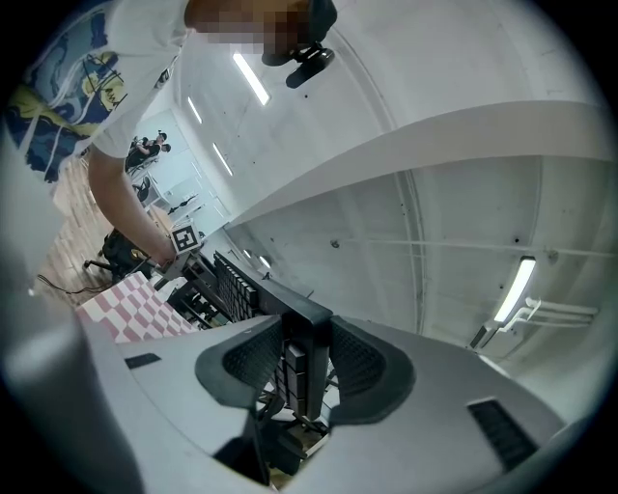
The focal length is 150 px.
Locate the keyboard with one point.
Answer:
(233, 285)

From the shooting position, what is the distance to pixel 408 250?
2308 millimetres

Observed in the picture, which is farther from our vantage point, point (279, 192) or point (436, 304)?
point (436, 304)

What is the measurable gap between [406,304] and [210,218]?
6.834m

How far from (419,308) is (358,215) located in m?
2.820

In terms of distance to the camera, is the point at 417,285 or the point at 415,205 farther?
the point at 417,285

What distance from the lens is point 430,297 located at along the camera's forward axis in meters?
2.557

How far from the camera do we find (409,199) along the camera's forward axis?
1.745m

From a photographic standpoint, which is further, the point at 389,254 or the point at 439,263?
the point at 389,254

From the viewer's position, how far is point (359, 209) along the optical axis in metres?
2.513

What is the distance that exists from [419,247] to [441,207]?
0.822 metres

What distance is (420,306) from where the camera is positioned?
2919 millimetres

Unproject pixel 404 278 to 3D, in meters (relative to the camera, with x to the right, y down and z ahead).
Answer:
(2.028, 0.697, 2.779)

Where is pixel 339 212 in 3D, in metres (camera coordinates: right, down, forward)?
(0.615, -0.663, 2.884)

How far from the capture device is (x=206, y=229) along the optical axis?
15.700 ft

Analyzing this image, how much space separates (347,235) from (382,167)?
2.484 m

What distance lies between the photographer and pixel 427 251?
204.2 cm

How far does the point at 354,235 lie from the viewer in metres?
3.013
